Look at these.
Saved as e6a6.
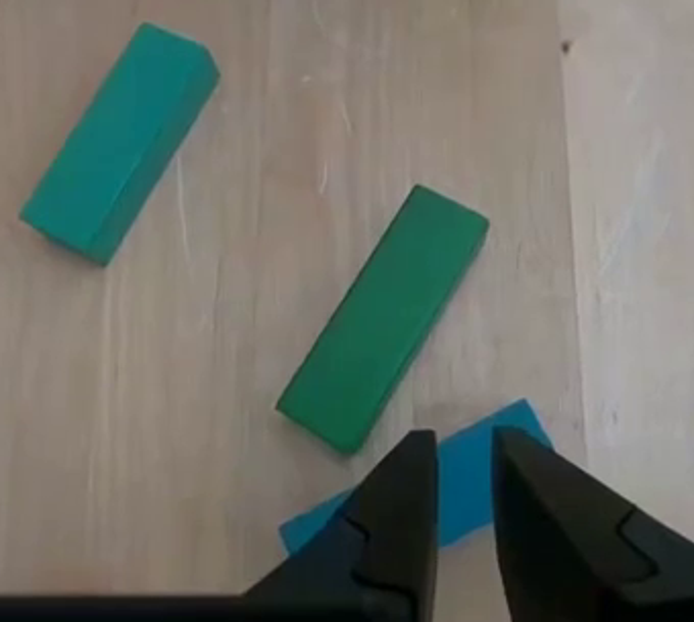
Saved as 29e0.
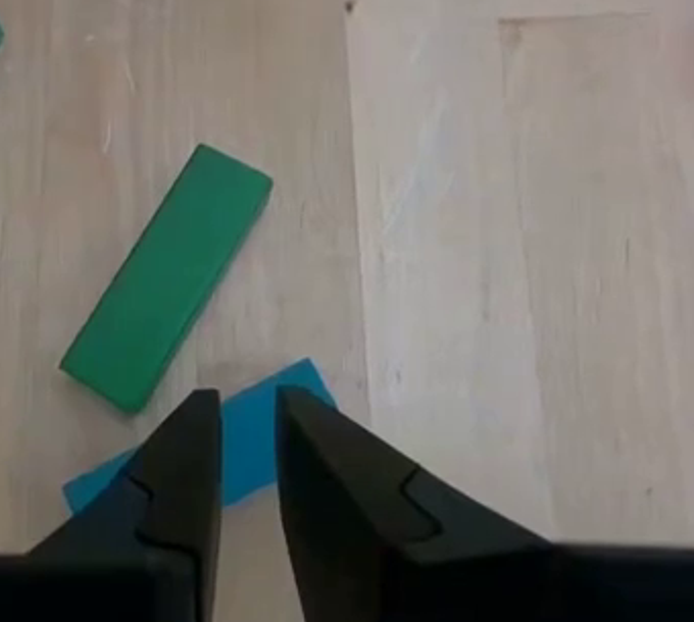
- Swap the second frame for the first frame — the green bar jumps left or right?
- Right
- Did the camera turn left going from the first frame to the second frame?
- No
